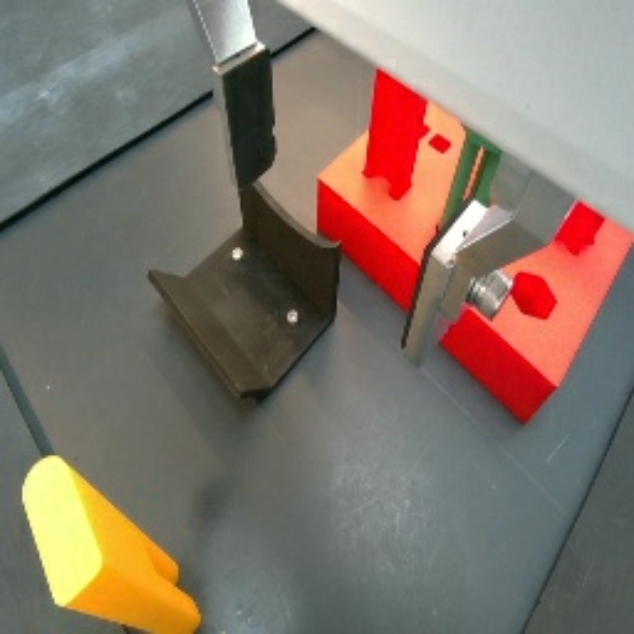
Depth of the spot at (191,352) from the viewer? 33.1 centimetres
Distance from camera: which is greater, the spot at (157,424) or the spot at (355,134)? The spot at (355,134)
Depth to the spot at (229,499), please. 27.9 centimetres
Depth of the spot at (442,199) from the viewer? 34.1 centimetres
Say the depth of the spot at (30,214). 39.9 centimetres
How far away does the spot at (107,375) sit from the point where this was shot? 32.1 centimetres
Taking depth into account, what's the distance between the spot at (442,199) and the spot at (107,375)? 30.9 centimetres
